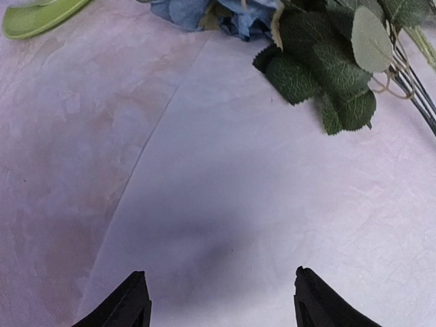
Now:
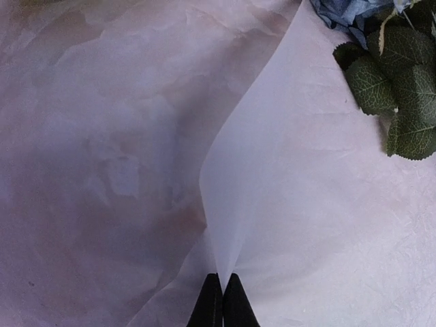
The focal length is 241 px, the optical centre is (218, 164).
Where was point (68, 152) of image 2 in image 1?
[49, 101]
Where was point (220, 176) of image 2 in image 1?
[121, 90]
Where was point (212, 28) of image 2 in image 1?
[120, 20]
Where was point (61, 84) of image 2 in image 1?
[47, 72]
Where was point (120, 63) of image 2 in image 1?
[74, 53]
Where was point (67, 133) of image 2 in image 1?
[49, 92]
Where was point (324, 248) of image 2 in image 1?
[209, 126]
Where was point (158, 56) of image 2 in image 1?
[91, 44]
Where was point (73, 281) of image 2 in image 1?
[45, 171]
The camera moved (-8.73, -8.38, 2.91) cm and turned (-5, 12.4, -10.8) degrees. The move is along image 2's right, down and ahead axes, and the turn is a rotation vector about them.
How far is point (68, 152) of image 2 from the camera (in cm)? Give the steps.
In image 1: (49, 101)
Lens distortion: too large to triangulate
Depth by eye ≈ 8.8 cm
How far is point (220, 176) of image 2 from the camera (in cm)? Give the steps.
In image 1: (121, 90)
Lens distortion: too large to triangulate
Depth by eye ≈ 10.2 cm
